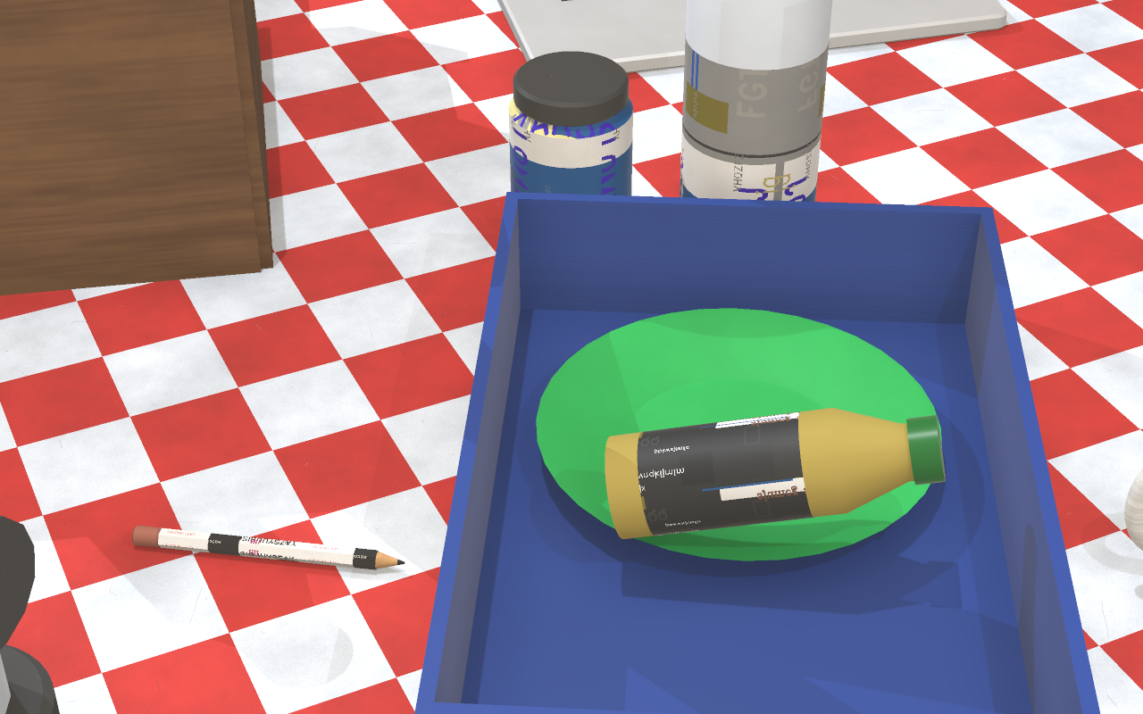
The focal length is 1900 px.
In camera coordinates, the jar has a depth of one hundred five centimetres.
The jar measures seven centimetres across.
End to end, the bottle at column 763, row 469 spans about fifteen centimetres.
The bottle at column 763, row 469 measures five centimetres across.
